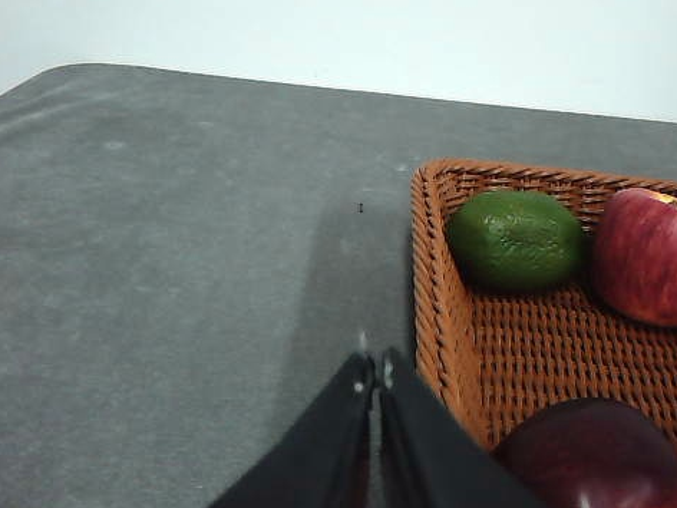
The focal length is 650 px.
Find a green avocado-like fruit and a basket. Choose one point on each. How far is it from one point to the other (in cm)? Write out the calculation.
Green avocado-like fruit: pixel (517, 240), depth ≈ 35.1 cm
Basket: pixel (442, 302), depth ≈ 27.3 cm
Gap across the image ≈ 5.3 cm
Depth gap = 35.1 - 27.3 = 7.8 cm
Straight-line distance = √(gap across the image² + depth gap²) = √(5.3² + 7.8²) = 9.4 cm
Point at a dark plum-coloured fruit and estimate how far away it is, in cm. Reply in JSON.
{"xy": [600, 474], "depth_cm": 19.4}
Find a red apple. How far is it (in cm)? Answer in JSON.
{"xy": [664, 254], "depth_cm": 33.1}
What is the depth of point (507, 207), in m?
0.360
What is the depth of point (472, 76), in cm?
72.6
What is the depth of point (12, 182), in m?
0.460
